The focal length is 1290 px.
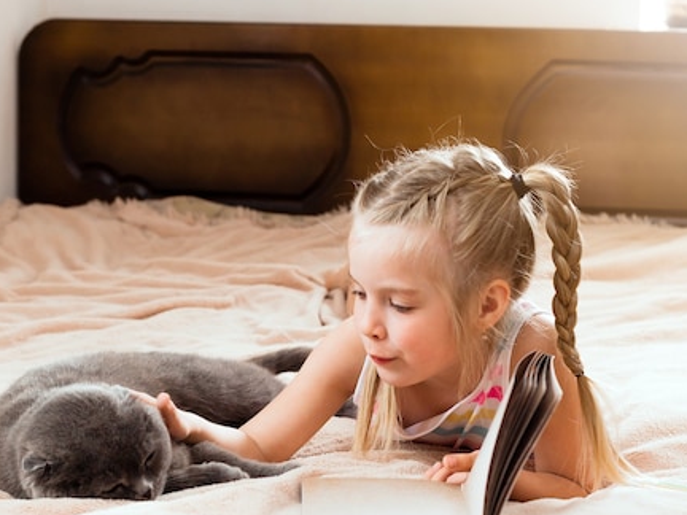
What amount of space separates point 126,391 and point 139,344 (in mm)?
736

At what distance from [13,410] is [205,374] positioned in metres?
0.28

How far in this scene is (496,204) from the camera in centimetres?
146

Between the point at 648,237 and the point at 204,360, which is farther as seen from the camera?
the point at 648,237

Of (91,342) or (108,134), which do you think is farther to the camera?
(108,134)

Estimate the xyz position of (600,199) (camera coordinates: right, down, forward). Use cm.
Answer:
(63, -14, 317)

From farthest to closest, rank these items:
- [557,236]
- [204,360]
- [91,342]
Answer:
[91,342] → [204,360] → [557,236]

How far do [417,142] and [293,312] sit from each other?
88cm

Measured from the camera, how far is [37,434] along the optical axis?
1.41 metres

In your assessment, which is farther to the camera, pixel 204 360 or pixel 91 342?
pixel 91 342

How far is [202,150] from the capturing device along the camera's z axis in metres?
3.29

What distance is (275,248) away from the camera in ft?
9.60

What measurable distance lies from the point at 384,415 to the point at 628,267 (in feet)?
4.05

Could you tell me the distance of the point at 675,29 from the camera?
10.4 ft

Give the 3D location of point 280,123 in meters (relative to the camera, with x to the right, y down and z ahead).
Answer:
(-0.16, -0.34, 3.26)

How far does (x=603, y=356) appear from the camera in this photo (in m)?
2.11

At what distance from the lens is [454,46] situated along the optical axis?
3.18 meters

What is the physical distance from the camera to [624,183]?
3158 millimetres

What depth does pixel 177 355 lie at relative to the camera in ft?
5.85

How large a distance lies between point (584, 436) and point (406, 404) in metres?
0.26

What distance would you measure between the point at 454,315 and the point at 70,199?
6.81 feet

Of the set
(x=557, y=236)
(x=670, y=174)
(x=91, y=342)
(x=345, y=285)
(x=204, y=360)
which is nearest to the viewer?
(x=557, y=236)

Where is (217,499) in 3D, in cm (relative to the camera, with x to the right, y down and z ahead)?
(-13, 25, 134)
